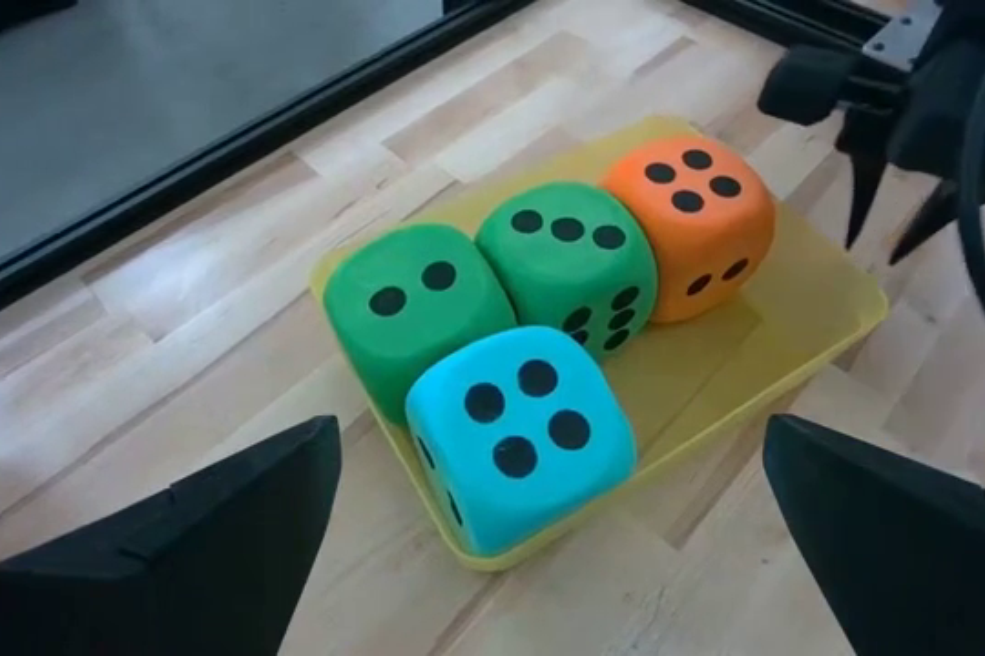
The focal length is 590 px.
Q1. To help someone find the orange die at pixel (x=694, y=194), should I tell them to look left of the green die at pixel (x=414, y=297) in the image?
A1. no

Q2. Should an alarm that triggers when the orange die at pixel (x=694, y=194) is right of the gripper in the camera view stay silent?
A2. no

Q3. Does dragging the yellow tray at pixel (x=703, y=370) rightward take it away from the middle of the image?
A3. yes

